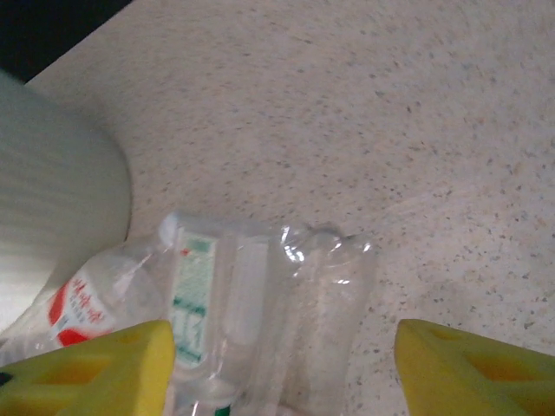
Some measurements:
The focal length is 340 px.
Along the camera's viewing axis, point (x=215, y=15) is 0.33 meters out.
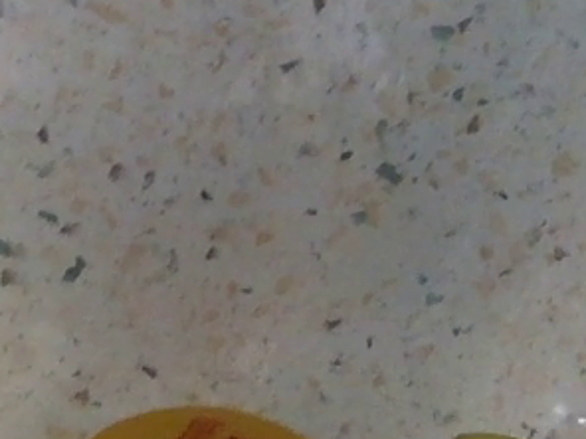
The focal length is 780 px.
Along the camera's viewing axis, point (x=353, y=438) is 0.12 meters out.
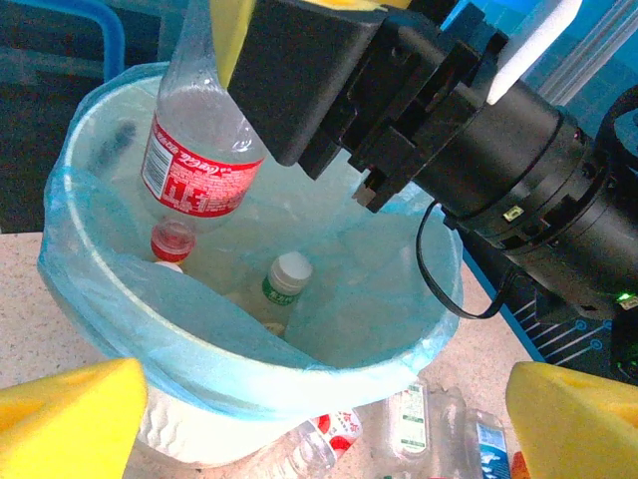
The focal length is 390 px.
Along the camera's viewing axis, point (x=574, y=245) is 0.15 meters out.
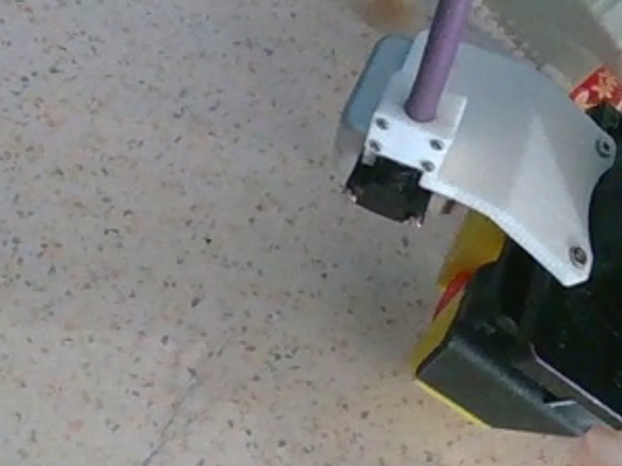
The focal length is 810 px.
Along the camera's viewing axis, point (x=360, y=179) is 0.22 meters out.
